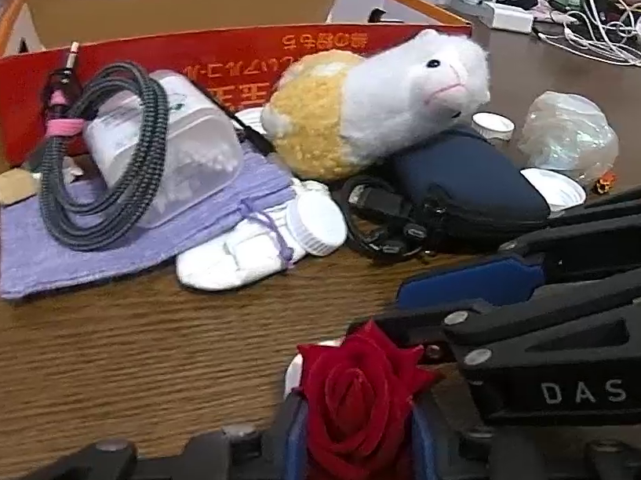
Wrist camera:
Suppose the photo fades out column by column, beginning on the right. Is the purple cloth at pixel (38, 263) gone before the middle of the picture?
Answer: no
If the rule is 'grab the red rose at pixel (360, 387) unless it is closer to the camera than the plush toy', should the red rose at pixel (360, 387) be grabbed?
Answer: no
